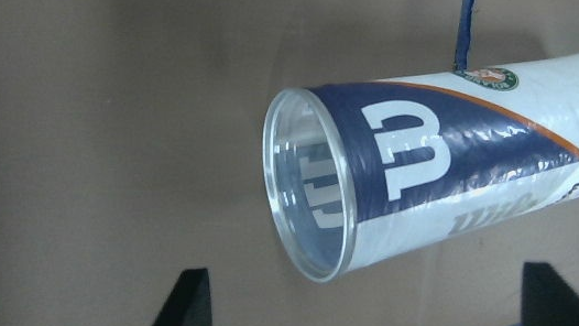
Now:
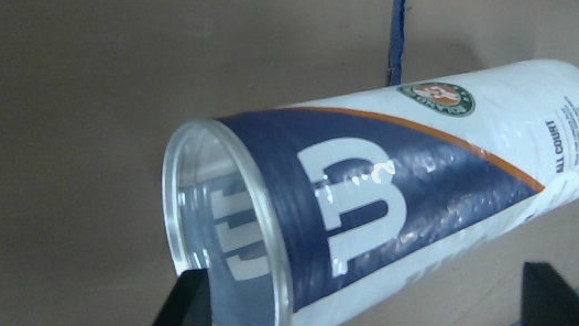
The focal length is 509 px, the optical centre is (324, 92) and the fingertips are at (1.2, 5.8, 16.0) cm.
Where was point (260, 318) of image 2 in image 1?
[333, 248]
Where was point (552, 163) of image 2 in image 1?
out of view
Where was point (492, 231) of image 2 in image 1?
[537, 191]
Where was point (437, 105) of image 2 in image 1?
[483, 81]
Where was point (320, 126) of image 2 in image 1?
[382, 92]
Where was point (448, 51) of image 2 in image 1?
[514, 47]
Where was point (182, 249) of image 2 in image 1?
[275, 187]
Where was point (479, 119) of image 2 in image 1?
[521, 93]
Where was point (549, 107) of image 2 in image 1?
out of view
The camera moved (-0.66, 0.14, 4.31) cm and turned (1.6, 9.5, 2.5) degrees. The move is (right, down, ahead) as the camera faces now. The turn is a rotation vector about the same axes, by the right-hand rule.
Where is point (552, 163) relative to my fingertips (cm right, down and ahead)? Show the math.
In image 1: out of view, so can't triangulate
Depth ≈ 20.2 cm
Right of the camera = (x - centre x) · depth / focal length = (552 - 324) · 20.2 / 509 = 9.0 cm
Down from the camera = (y - centre y) · depth / focal length = (163 - 92) · 20.2 / 509 = 2.8 cm
Offset = (right, down, depth) - fingertips = (9.0, 2.8, 20.2) - (1.2, 5.8, 16.0) = (7.8, -3.0, 4.2) cm
Would the fingertips close on that exact spot? no
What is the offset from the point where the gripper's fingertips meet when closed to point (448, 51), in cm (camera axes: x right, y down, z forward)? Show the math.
In image 1: (514, 47)
Lens distortion: small
Corrected for the turn = (514, 47) rotated by (-1.6, -9.5, -2.5) degrees = (421, 57)
Parallax in x = 421 - 448 = -27 px
Pixels from centre = 421 - 324 = 97 px
Depth = (focal length · move right - pixels from centre · move ahead) / parallax = (509 · (-0.66) - 97 · 4.31) / (-27) = (-335.94 - 418.07) / (-27) = -754.01 / (-27) = 27.9 cm
Right of the camera = (x - centre x) · depth / focal length = (448 - 324) · 27.9 / 509 = 6.8 cm
Down from the camera = (y - centre y) · depth / focal length = (51 - 92) · 27.9 / 509 = -2.2 cm
Offset = (right, down, depth) - fingertips = (6.8, -2.2, 27.9) - (1.2, 5.8, 16.0) = (5.6, -8.0, 11.9) cm
Would the fingertips close on that exact spot? no
